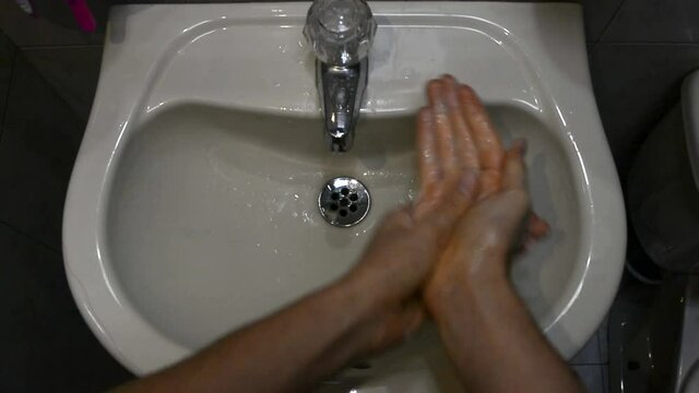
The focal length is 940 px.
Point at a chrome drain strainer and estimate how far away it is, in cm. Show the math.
Position in the image: (344, 201)
Opposite edges: (318, 204), (370, 199)
Size in the image = sqrt((370 - 318)**2 + (204 - 199)**2) = 52 px
Actual size ~ 6.3 cm
Depth = focal length * actual size / size in the image = 940 * 6.3 / 52 = 113.9 cm
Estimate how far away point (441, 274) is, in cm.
98.3
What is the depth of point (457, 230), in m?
0.987
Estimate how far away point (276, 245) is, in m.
1.092
